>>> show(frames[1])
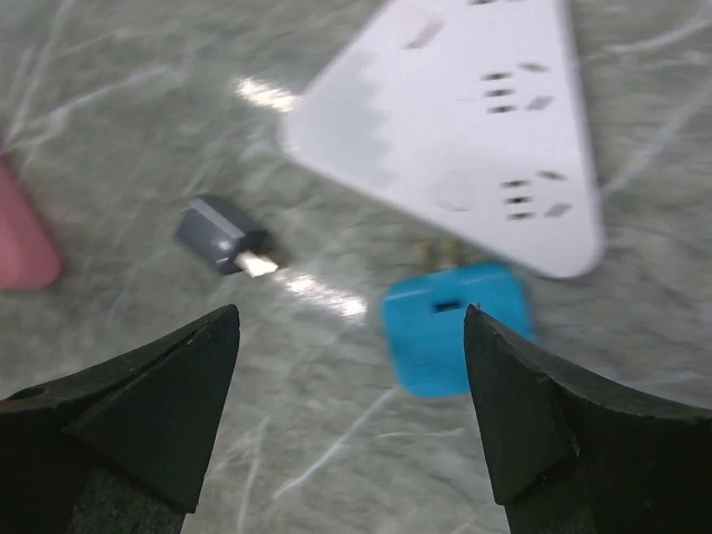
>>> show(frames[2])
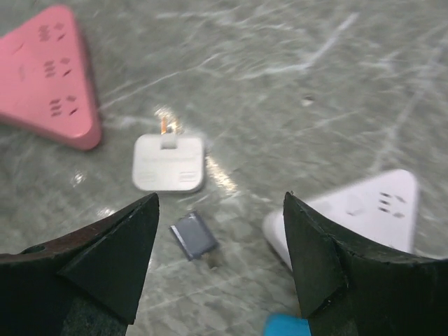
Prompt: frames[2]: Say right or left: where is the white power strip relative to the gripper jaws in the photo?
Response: Right.

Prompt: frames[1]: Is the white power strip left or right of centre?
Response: Right.

